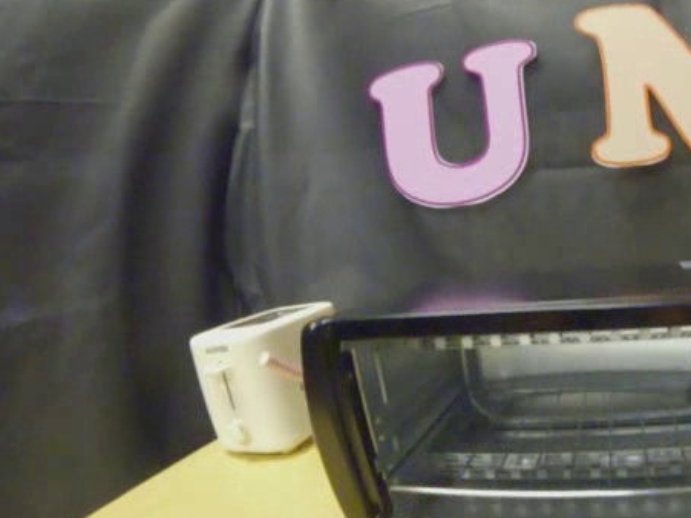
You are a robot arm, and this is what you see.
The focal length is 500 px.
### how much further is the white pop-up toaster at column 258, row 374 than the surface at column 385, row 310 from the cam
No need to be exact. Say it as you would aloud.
two hundred sixty-seven millimetres

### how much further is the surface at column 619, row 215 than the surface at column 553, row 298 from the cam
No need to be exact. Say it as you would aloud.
four hundred twenty-two millimetres

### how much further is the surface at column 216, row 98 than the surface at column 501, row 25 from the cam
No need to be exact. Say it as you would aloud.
two hundred eighty-seven millimetres

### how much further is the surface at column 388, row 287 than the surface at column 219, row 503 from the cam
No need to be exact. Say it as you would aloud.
four hundred twenty-nine millimetres

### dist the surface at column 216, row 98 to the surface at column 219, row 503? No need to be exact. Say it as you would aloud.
nine hundred millimetres

